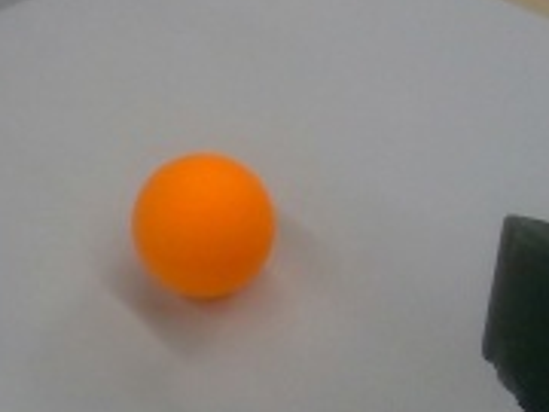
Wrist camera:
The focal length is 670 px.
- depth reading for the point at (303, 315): 7.8 inches
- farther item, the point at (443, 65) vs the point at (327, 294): the point at (443, 65)
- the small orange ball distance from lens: 6.8 inches
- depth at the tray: not in frame
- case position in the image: not in frame
